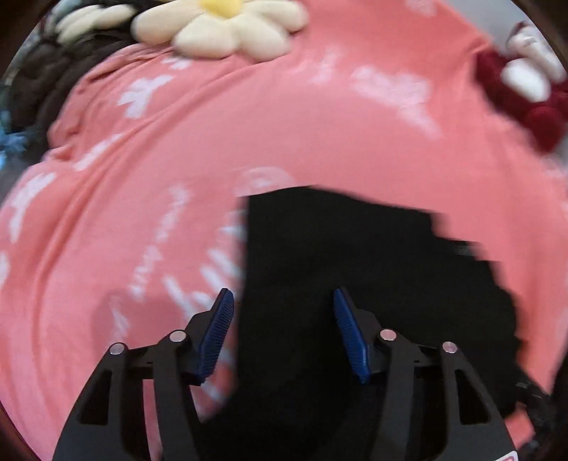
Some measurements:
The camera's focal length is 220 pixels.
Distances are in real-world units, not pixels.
The segment joining pixel (277, 117) and pixel (425, 277) has a length of 0.230 m.
The camera depth at pixel (394, 124) is 0.302 m.
Weighing pixel (215, 233) against pixel (277, 117) for camera distance, the nearer is pixel (215, 233).
The distance between the camera and pixel (425, 277) comes out to 0.137 m.
The camera depth at pixel (401, 108) is 0.379 m.
Pixel (274, 269) lies at roughly 0.134 m from the camera.
As far as I can tell, pixel (463, 325) is 0.123 m from the camera.
The 3D distance between pixel (401, 108) and pixel (463, 325) comes to 0.458 m.
